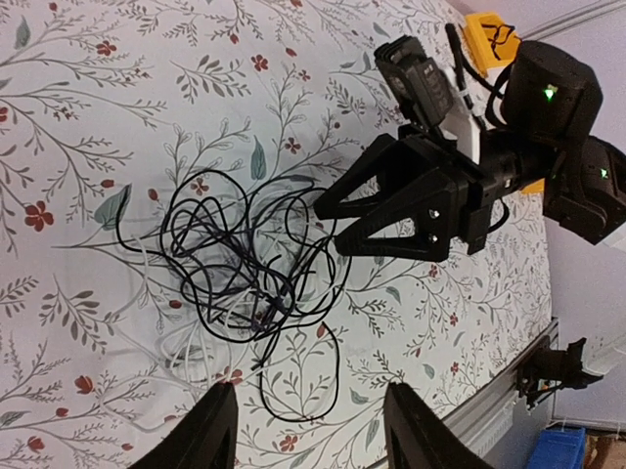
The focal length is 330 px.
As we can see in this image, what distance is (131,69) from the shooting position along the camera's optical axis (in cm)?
19.5

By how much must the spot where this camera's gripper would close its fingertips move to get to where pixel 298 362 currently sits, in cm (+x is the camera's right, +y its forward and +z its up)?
(-0.9, 14.8, -5.0)

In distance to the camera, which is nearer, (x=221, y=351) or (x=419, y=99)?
(x=419, y=99)

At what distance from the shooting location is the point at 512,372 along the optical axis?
0.469 m

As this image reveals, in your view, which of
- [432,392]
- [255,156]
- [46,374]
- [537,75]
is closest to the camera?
[46,374]

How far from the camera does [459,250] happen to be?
391 millimetres

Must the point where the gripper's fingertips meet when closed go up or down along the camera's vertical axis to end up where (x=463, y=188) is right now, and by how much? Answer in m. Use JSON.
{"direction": "up", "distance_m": 0.077}

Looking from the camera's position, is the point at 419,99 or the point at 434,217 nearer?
the point at 419,99

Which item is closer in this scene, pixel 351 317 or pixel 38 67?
pixel 38 67

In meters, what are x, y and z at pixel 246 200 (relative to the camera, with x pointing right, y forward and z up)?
(-0.045, 0.236, 0.021)

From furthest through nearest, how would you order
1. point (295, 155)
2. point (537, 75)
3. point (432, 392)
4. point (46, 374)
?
point (432, 392)
point (295, 155)
point (537, 75)
point (46, 374)

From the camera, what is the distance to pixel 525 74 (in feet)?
0.571

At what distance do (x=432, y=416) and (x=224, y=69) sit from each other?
0.856 ft

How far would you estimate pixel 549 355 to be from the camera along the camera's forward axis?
49.8 centimetres

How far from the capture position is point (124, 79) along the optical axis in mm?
191

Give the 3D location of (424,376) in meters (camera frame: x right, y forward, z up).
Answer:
(0.126, 0.326, -0.161)

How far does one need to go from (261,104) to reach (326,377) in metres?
0.228

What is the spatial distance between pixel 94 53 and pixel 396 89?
21.0cm

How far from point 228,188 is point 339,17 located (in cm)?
25.3

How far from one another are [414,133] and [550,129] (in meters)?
0.105

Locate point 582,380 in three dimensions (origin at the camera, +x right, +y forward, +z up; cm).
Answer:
(48.4, 41.3, -26.8)

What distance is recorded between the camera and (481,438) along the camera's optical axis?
0.393 meters

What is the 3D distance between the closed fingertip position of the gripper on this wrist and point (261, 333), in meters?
0.140

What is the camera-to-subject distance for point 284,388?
23.2cm

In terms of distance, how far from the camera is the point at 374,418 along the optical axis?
0.278 m

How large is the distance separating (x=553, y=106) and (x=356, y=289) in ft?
0.704

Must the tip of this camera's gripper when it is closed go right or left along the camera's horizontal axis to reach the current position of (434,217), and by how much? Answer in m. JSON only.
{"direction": "right", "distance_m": 0.080}
